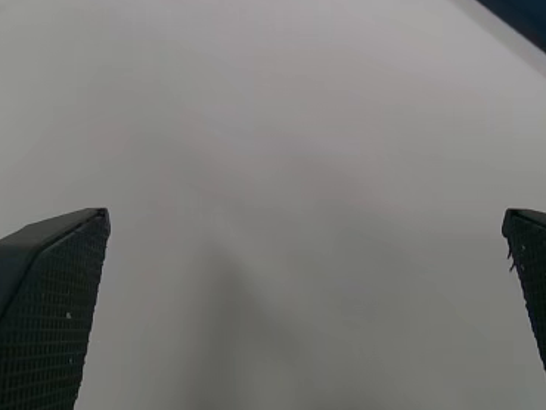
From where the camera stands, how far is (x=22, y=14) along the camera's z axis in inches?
10.43

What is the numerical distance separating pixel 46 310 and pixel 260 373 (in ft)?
0.286

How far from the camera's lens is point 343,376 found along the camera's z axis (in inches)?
5.71

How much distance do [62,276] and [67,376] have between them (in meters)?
0.014

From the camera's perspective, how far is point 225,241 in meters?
0.176

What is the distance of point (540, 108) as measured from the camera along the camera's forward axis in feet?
0.621

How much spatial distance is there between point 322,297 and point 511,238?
6.6 cm

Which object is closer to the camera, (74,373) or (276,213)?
(74,373)

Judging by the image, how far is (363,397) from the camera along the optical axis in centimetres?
14.0

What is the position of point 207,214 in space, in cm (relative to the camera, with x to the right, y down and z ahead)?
(-2.1, 0.3, 18.2)

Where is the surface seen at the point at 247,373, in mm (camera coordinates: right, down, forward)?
(-7, 44, 152)

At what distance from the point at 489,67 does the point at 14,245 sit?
177 mm

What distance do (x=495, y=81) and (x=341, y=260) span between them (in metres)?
0.088

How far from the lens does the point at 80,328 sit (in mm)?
87

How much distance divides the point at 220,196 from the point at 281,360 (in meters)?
0.058

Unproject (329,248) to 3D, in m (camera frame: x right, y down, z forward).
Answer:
(0.016, 0.012, 0.166)

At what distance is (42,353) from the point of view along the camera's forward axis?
0.237 feet

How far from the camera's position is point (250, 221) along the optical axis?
178 mm

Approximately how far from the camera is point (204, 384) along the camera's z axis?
15.3cm
